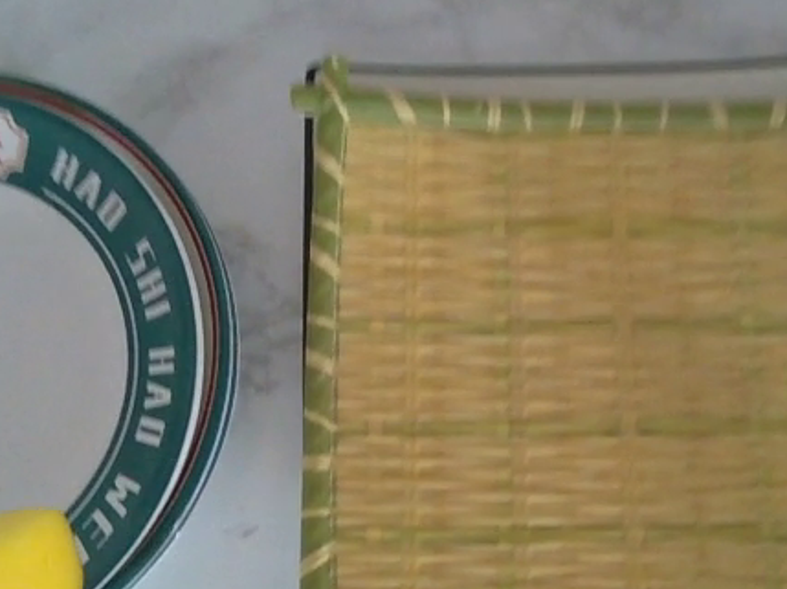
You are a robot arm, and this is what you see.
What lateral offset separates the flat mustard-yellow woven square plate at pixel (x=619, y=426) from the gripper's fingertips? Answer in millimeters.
It's 59 mm to the right.
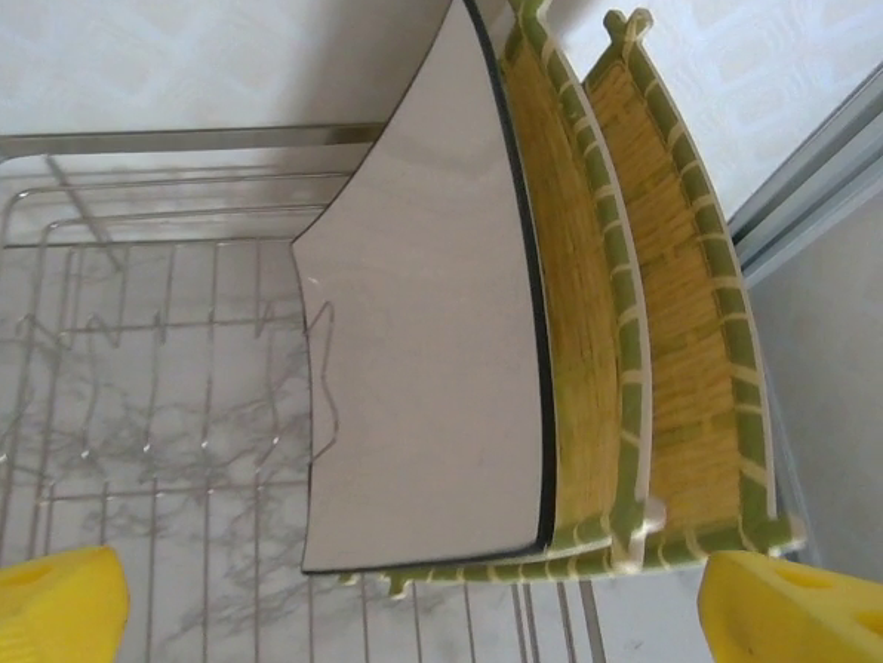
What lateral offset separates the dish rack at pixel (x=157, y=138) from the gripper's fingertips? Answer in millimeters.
It's 147 mm to the left.
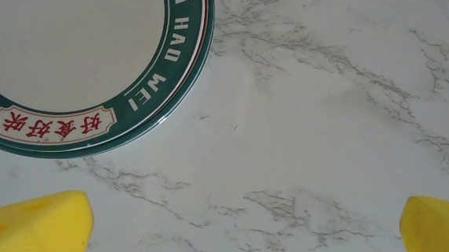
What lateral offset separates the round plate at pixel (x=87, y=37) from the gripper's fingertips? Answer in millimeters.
It's 110 mm to the left.
